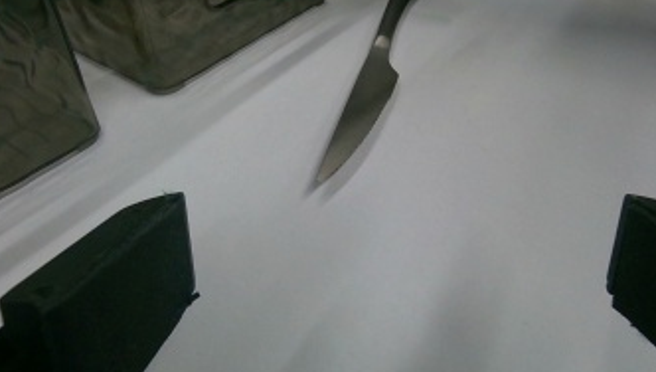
larger camera distance point (413, 202) or the knife at pixel (362, 90): the knife at pixel (362, 90)
point (283, 365) or point (327, 54) nearer camera: point (283, 365)
est. distance point (327, 54) to the knife at pixel (362, 90): 4.7 centimetres
point (469, 246) distance from viewpoint: 16.9 centimetres
point (20, 97) z-depth: 15.8 centimetres
distance from camera to point (603, 331): 14.6 centimetres
point (406, 242) z-depth: 16.8 centimetres
